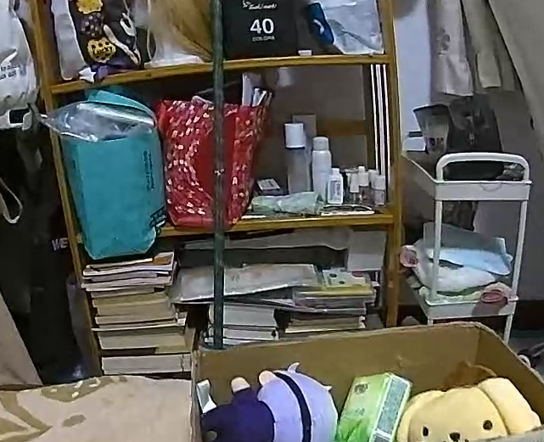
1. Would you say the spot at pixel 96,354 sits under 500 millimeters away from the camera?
No.
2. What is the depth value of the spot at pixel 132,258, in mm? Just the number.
1050
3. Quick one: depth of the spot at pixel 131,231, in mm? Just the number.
1009
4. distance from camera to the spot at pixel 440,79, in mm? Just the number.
1201
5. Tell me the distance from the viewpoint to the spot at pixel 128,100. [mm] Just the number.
981
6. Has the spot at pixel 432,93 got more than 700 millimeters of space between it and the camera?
Yes.
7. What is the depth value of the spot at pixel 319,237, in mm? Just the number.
1139
